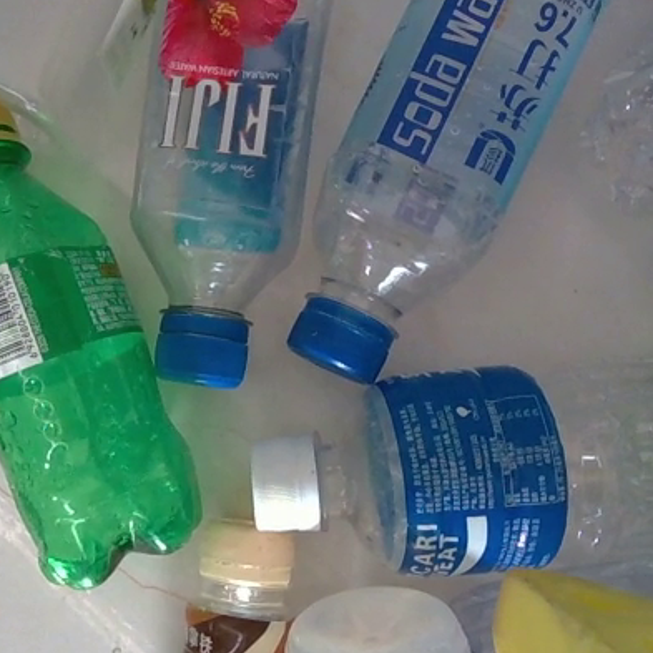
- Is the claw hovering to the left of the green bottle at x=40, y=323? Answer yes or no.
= No.
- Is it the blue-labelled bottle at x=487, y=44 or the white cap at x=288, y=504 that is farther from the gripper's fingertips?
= blue-labelled bottle
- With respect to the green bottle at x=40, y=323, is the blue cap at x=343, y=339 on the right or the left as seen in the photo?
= right
